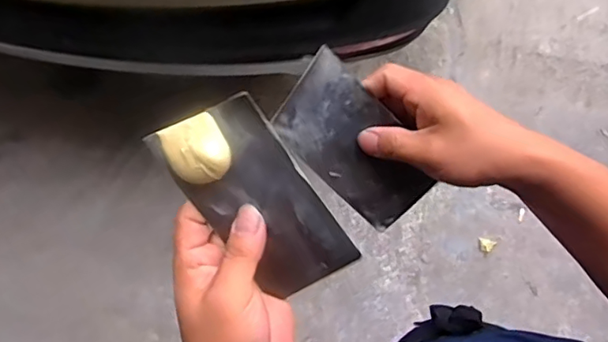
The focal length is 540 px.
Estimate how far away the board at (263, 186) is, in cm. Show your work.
Edge pixels: (194, 116), (312, 284)
Real size ≈ 12.8 cm
Size in pixels = √((312 - 194)² + (284 - 116)²) = 205 px
Distance from the camera = focal length · real size / size in pixels = 540 · 12.8 / 205 = 33.7 cm
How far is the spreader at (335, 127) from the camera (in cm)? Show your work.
Edge pixels: (294, 85), (411, 206)
Real size ≈ 12.9 cm
Size in pixels = √((411 - 294)² + (206 - 85)²) = 168 px
Distance from the camera = focal length · real size / size in pixels = 540 · 12.9 / 168 = 41.5 cm
